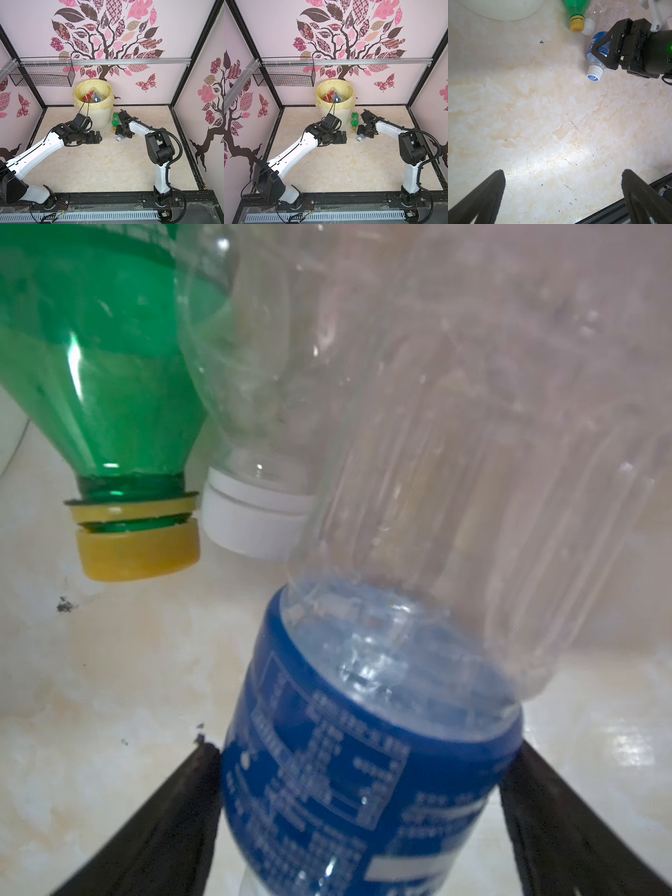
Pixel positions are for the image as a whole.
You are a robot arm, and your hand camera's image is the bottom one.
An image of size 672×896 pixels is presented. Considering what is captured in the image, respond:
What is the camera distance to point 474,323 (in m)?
0.103

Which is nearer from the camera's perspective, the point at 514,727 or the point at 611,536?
the point at 514,727

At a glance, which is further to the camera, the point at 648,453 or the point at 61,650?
the point at 61,650

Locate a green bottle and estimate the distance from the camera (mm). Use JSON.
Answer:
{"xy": [87, 370], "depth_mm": 85}

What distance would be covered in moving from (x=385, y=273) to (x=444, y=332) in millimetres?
24

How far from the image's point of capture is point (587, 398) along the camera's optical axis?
9.9 cm

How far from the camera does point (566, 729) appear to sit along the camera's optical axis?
117 mm

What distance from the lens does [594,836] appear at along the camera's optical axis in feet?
0.201

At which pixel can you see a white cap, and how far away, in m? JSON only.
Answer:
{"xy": [257, 518], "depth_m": 0.098}

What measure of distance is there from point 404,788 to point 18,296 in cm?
11.5

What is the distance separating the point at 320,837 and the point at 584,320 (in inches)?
5.14

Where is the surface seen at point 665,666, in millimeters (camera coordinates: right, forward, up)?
(97, 105, -29)

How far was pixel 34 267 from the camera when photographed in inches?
2.92

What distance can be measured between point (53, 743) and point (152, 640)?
0.078m

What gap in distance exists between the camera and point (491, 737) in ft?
0.234

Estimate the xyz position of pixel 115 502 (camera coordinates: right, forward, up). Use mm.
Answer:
(-56, 100, 14)

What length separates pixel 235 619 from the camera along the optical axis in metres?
0.144

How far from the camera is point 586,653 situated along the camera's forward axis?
11.1 cm
